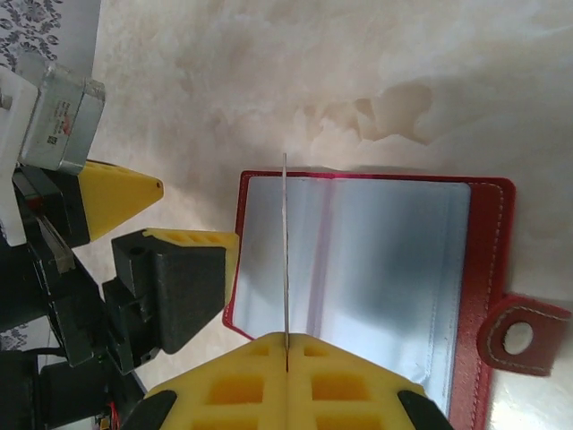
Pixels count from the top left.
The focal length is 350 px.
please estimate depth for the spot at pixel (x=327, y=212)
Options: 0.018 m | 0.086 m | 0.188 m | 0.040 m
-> 0.188 m
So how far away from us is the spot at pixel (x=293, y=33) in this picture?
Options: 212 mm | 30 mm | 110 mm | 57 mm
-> 212 mm
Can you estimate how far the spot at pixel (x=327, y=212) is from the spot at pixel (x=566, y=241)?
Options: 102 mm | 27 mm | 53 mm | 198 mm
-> 102 mm
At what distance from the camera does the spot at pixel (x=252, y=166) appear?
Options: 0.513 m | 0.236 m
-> 0.236 m
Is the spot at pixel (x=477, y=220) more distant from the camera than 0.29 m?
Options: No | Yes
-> No
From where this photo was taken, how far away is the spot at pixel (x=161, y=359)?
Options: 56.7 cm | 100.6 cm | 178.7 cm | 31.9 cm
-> 31.9 cm
